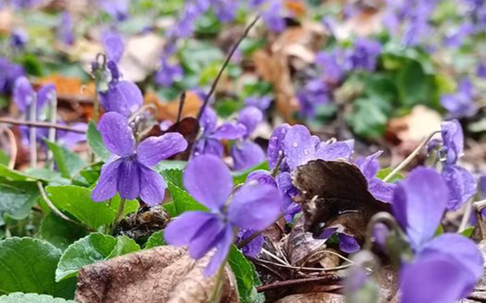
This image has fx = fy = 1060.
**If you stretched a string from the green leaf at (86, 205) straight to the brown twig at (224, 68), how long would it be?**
approximately 2.2 in

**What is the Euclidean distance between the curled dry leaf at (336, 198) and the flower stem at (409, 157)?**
approximately 1.2 in

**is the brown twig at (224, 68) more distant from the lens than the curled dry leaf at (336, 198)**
yes

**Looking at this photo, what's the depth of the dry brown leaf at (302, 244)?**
approximately 9.6 in

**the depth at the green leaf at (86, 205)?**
approximately 10.0 in

